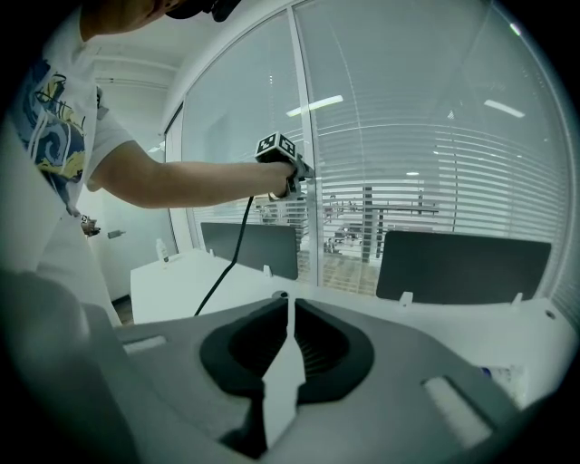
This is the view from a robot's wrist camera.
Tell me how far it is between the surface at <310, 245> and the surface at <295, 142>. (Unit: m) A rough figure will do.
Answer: 0.41 meters
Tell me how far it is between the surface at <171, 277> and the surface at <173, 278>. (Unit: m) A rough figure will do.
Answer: 0.03 meters
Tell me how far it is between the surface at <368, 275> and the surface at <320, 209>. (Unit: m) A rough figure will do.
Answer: 0.30 meters
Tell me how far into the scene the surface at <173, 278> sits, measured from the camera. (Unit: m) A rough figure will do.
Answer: 0.60 meters
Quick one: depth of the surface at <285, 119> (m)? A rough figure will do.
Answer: 0.48 meters
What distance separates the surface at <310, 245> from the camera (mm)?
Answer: 531 millimeters
